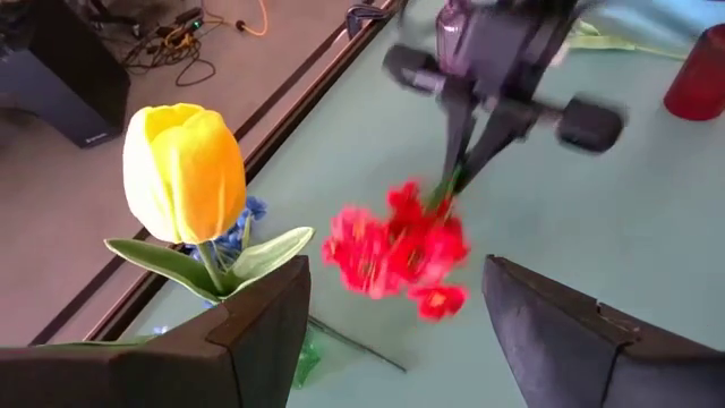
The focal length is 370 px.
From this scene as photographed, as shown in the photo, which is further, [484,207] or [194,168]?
[484,207]

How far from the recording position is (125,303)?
43.3cm

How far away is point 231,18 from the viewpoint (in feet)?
8.372

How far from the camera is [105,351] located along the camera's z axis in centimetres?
3.5

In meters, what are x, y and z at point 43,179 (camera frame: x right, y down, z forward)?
(-1.778, -0.152, 2.001)

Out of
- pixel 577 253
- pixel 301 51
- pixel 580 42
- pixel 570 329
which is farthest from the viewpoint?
pixel 301 51

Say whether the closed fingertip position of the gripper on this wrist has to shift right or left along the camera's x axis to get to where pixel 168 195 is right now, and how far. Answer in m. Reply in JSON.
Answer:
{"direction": "left", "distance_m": 0.066}

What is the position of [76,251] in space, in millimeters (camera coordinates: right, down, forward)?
(-1331, 201, 1668)

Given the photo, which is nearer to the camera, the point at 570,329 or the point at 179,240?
the point at 570,329

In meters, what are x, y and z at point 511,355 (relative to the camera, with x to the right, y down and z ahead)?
(0.036, 0.037, 0.090)

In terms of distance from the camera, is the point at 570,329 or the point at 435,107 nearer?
the point at 570,329

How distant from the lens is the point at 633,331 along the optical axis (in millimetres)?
62

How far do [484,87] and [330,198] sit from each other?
255 mm

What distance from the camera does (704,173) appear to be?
0.385 meters

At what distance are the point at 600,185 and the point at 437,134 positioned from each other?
200 mm

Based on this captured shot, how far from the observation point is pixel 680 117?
42.6cm

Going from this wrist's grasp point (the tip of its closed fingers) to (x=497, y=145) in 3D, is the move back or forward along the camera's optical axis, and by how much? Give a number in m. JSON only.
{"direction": "forward", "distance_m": 0.168}

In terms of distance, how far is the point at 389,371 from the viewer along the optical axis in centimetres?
34.5

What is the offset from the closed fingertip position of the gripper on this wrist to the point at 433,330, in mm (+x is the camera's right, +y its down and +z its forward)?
(56, 101, 247)

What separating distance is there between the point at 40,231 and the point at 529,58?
2321 mm

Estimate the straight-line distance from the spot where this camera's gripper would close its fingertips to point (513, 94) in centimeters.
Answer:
20.8

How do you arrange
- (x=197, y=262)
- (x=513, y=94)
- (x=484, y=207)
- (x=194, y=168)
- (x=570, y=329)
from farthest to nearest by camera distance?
(x=484, y=207)
(x=513, y=94)
(x=197, y=262)
(x=194, y=168)
(x=570, y=329)

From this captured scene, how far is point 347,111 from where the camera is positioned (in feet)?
1.803

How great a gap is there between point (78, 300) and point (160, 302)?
1465mm

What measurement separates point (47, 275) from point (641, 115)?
216.4 cm

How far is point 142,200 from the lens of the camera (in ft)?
0.347

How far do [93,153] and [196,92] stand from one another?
2.162 ft
